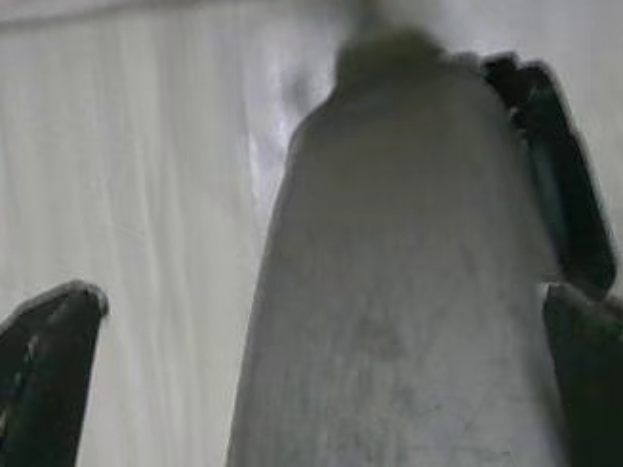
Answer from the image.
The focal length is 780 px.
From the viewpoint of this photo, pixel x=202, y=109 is 555 millimeters away.
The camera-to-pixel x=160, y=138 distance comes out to 561 millimeters.
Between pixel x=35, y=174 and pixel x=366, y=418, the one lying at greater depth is pixel x=35, y=174.
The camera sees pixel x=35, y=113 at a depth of 561 millimeters.
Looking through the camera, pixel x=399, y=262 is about 144 millimeters away.
